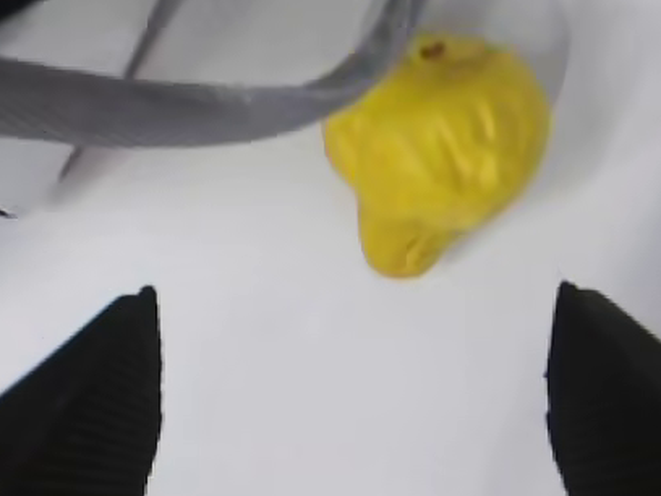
How far does the spot at pixel [339, 208] lie from the point of view of this shot? [inches] Reply in plain English.
The depth is 14.6 in.
what is distance between the spot at pixel [535, 482] and the spot at pixel [136, 224]
[inches] Reply in plain English.
My estimate is 8.6 in.
Where along the depth axis is the spot at pixel [229, 198], counting from the camera? [inches] Reply in plain English.
The depth is 15.1 in.
How far away from the viewer does the spot at pixel [204, 336] sit? [inches] Reply in plain English.
15.0 in.
